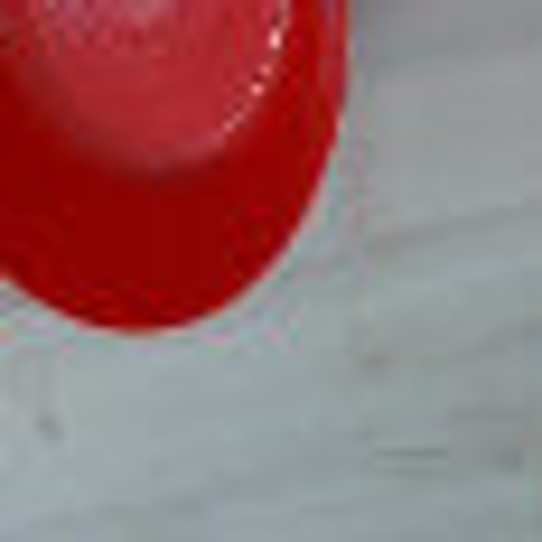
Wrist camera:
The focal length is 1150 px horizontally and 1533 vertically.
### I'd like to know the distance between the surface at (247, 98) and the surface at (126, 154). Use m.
0.042 meters

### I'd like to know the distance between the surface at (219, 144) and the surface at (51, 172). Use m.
0.054 meters

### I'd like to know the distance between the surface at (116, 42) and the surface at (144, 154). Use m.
0.028 meters

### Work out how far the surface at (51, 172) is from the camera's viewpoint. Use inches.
14.6 inches

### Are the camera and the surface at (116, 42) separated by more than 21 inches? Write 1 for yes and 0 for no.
0

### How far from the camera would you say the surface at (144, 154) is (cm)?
37.8 centimeters

